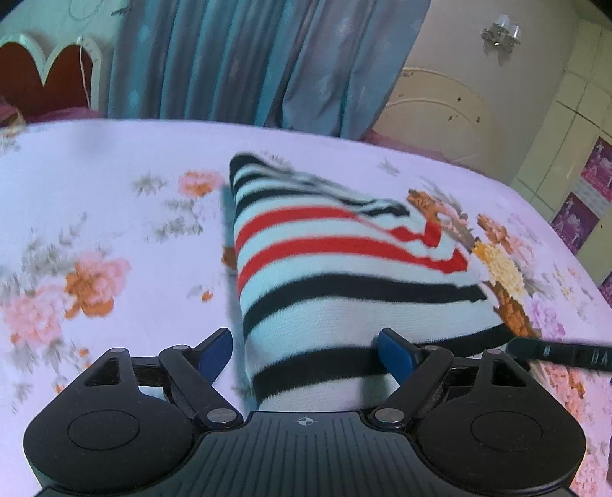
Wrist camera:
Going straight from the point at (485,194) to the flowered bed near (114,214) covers 77.2 cm.
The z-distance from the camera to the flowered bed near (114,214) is 24.9 cm.
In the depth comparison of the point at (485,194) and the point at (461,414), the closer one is the point at (461,414).
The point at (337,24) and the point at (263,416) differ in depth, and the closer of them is the point at (263,416).
